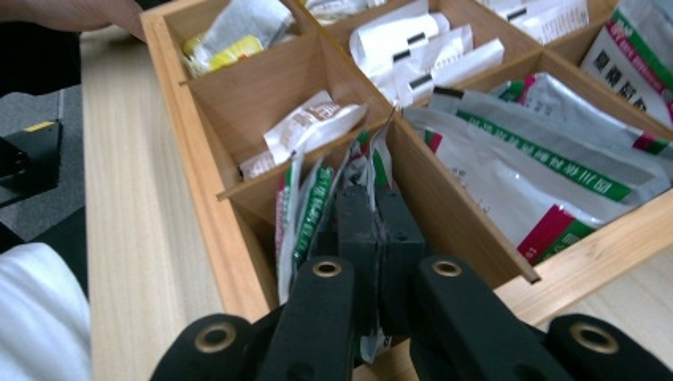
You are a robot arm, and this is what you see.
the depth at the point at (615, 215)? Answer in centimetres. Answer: Somewhere near 9.7 centimetres.
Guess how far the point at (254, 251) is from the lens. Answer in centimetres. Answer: Approximately 11.8 centimetres.
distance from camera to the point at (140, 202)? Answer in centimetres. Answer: 21.5 centimetres from the camera.
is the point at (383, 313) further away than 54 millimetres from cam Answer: yes
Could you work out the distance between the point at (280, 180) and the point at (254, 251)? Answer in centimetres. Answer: About 2.6 centimetres.
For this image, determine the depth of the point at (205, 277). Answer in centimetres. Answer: The depth is 18.3 centimetres.
